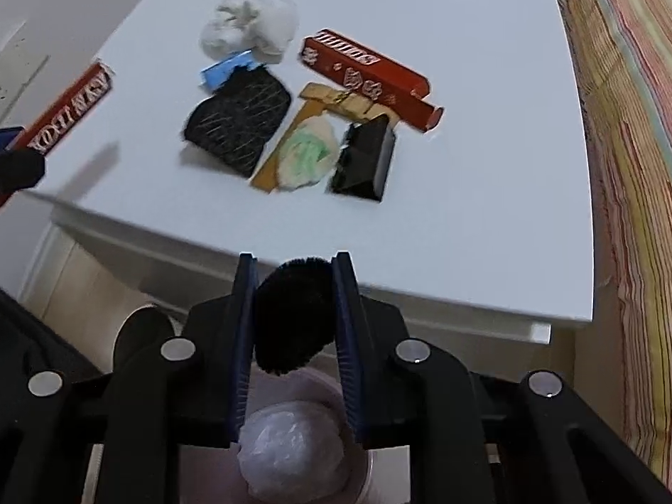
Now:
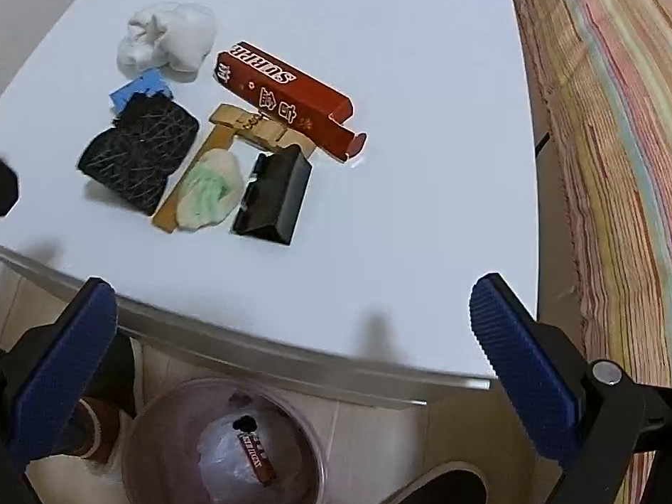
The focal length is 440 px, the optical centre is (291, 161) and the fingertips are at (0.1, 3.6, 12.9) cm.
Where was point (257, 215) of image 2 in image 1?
[351, 175]
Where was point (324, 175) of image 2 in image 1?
[407, 144]
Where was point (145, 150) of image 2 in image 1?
[247, 116]
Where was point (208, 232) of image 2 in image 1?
[305, 191]
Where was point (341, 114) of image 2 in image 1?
[421, 91]
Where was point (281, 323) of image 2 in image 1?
[378, 271]
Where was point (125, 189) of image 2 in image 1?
[229, 151]
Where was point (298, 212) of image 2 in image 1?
[387, 174]
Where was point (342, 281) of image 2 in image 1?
[431, 235]
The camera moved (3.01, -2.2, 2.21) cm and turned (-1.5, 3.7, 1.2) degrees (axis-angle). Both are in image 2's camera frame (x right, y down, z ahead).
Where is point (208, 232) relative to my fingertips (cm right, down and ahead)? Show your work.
Same point in image 1: (305, 191)
Lens distortion: small
With the camera's turn undone = (305, 191) rotated by (1.5, -3.7, -1.2) degrees = (277, 179)
Parallax in x = 277 - 208 = 69 px
Pixels from centre = 277 - 291 = -14 px
Depth = (focal length × move right - pixels from centre × move ahead) / parallax = (440 × 3.01 - (-14) × 2.21) / 69 = (1324.4 - (-30.94)) / 69 = 1355.34 / 69 = 19.6 cm
Right of the camera = (x - centre x) × depth / focal length = (208 - 291) × 19.6 / 440 = -3.7 cm
Down from the camera = (y - centre y) × depth / focal length = (232 - 161) × 19.6 / 440 = 3.2 cm
From the fingertips = (right, down, depth) - fingertips = (-3.7, 3.2, 19.6) - (0.1, 3.6, 12.9) = (-3.8, -0.4, 6.7) cm
Between the fingers? no
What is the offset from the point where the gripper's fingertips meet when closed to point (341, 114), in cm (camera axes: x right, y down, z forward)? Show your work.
Same point in image 1: (421, 91)
Lens distortion: too large to triangulate
Estimated depth ≈ 20.3 cm
Right of the camera = (x - centre x) × depth / focal length = (341 - 291) × 20.3 / 440 = 2.3 cm
Down from the camera = (y - centre y) × depth / focal length = (114 - 161) × 20.3 / 440 = -2.2 cm
From the fingertips = (right, down, depth) - fingertips = (2.3, -2.2, 20.3) - (0.1, 3.6, 12.9) = (2.2, -5.8, 7.4) cm
Between the fingers? no
